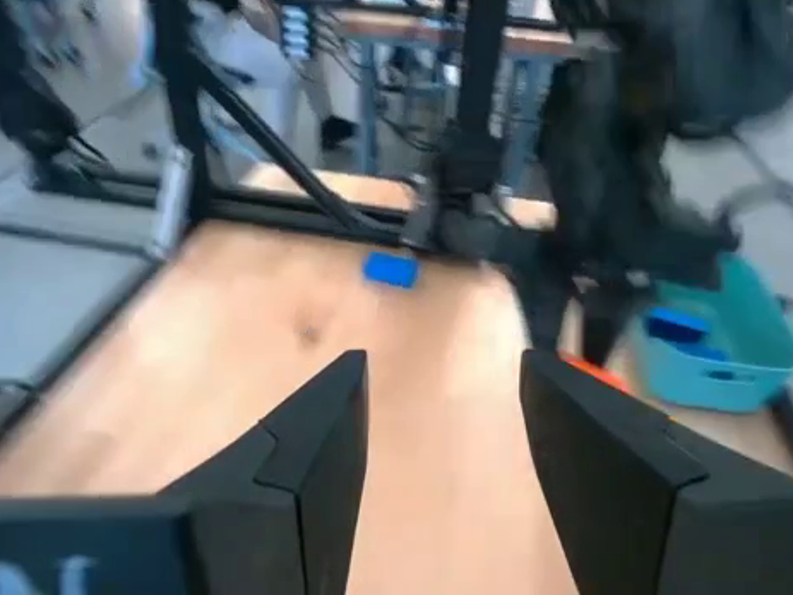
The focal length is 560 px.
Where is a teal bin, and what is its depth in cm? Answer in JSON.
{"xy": [732, 386], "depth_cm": 53.9}
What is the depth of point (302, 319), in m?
0.65
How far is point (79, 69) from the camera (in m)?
3.86
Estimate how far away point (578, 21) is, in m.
0.34
